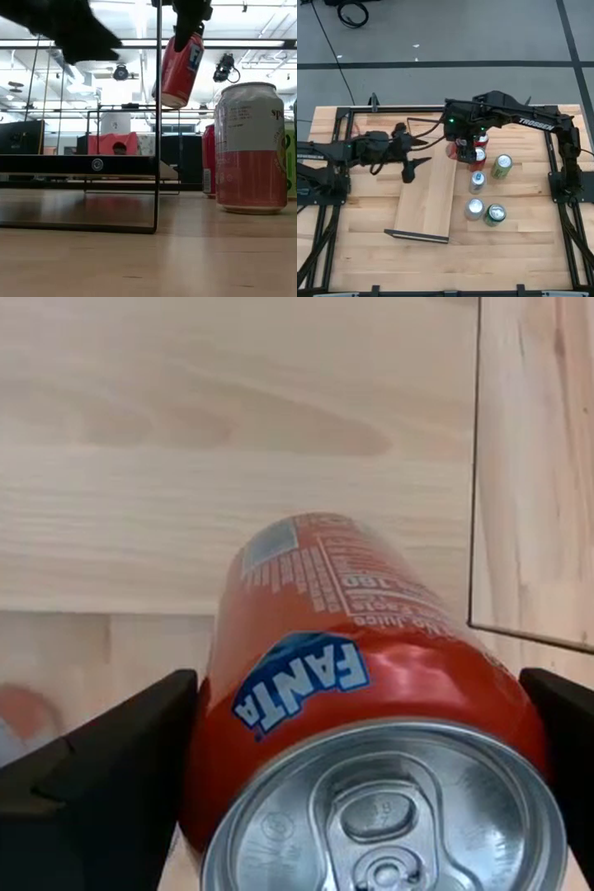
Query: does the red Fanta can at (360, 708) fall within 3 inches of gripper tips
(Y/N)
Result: Y.
